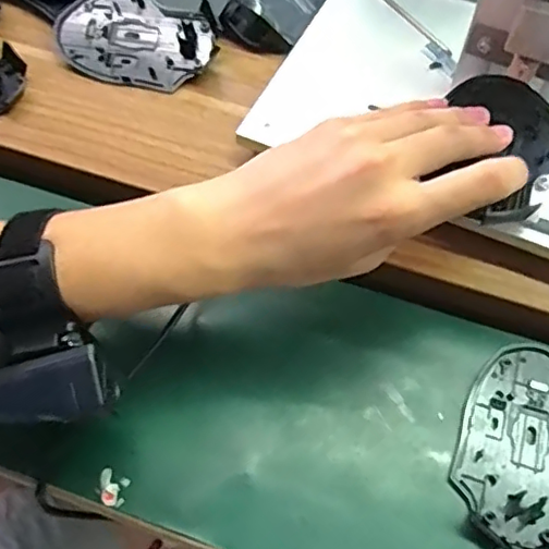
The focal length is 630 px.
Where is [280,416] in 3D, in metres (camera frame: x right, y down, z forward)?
(0.004, 0.082, 0.361)

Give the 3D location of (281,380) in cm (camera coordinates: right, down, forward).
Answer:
(0.4, 6.4, 37.7)

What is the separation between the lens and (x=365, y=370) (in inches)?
14.93

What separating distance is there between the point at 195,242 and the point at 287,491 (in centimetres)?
14.7

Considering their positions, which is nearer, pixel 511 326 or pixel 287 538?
pixel 287 538

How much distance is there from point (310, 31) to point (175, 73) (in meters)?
0.103

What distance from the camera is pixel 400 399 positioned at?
0.366 metres

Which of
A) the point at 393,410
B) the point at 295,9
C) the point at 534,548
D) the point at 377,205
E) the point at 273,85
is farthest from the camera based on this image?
the point at 295,9

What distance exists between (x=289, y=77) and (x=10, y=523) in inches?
14.85

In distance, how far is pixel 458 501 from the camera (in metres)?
0.337

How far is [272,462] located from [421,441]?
85mm

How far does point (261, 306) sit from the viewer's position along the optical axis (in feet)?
1.331

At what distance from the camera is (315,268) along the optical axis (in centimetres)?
30.1

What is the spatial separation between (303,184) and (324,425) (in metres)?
0.145

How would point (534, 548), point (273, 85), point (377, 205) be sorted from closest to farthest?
point (377, 205), point (534, 548), point (273, 85)

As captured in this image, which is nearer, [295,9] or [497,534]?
[497,534]

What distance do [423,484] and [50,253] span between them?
229 mm

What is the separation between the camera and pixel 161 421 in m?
0.356

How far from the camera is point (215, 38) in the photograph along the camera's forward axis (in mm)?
462

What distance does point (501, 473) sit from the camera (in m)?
0.341

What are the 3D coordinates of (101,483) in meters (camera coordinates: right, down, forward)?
(-0.092, 0.112, 0.339)

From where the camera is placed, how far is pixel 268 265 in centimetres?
29.8
